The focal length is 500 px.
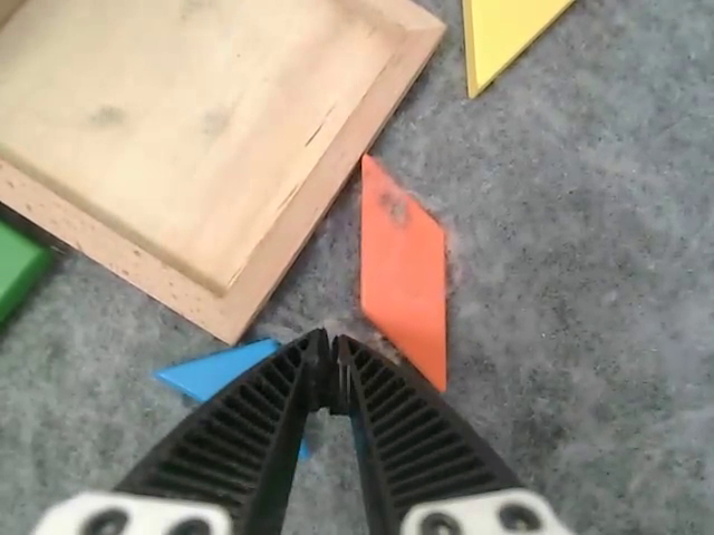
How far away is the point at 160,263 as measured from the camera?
14.1cm

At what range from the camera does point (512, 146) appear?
17.1 centimetres

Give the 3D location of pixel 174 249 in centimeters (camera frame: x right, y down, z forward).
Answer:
(-5.7, -0.6, 14.8)

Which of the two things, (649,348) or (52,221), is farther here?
(649,348)

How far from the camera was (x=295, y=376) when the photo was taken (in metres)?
0.113

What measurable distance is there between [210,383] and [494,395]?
85 millimetres

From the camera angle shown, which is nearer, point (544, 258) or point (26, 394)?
point (26, 394)

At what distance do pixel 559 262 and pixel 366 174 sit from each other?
0.071 m

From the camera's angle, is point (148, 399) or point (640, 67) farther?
point (640, 67)

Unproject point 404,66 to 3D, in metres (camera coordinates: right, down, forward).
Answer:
(0.011, -0.065, 0.162)

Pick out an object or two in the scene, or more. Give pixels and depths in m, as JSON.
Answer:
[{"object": "tray", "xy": [202, 123], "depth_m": 0.155}]

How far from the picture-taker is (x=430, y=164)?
165mm

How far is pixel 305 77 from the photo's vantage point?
0.162 metres

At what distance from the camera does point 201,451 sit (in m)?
0.088

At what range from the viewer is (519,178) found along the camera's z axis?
0.170 m

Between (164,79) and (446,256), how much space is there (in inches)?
4.02

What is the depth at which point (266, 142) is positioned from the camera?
157 mm

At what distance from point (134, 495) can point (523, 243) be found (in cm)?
13.2
